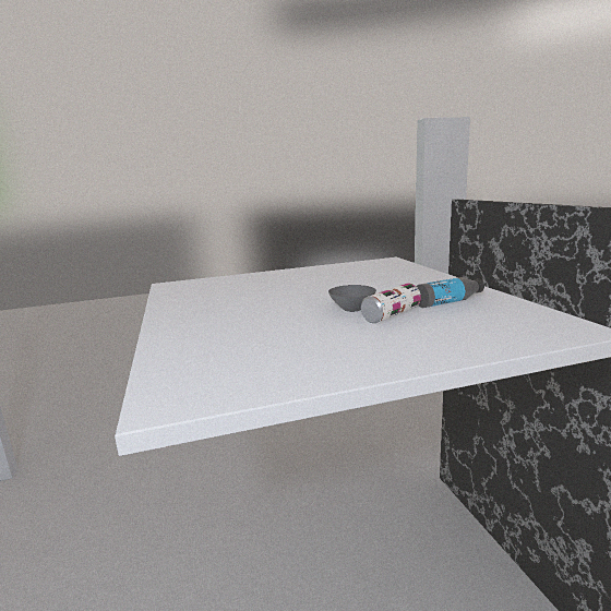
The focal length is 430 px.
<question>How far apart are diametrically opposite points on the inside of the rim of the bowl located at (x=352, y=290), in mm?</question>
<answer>~97 millimeters</answer>
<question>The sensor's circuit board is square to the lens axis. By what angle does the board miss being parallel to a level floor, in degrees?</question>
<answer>~73 degrees</answer>
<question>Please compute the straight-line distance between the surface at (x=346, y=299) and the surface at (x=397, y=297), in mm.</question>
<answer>~101 millimeters</answer>
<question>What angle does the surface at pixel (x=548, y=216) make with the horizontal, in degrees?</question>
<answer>~90 degrees</answer>
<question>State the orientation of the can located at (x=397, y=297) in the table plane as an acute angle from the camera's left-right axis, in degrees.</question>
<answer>~43 degrees</answer>
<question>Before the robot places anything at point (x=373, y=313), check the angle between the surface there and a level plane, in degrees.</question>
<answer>~89 degrees</answer>
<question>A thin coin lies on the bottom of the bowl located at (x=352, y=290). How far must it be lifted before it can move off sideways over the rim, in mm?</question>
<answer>~34 millimeters</answer>
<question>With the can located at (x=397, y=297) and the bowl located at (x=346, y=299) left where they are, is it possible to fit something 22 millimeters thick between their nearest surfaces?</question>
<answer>No</answer>
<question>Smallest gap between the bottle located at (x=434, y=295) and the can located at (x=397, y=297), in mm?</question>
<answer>~8 millimeters</answer>
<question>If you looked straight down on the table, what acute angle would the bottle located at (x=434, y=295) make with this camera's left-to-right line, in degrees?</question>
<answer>~23 degrees</answer>
